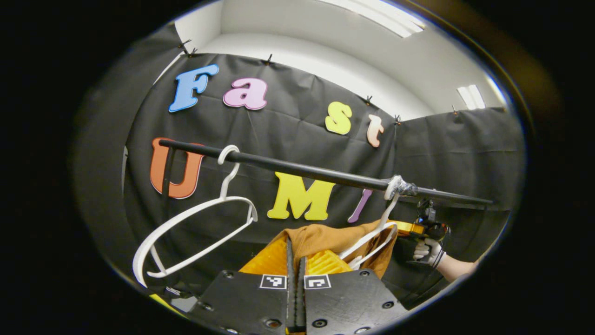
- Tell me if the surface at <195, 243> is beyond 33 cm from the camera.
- yep
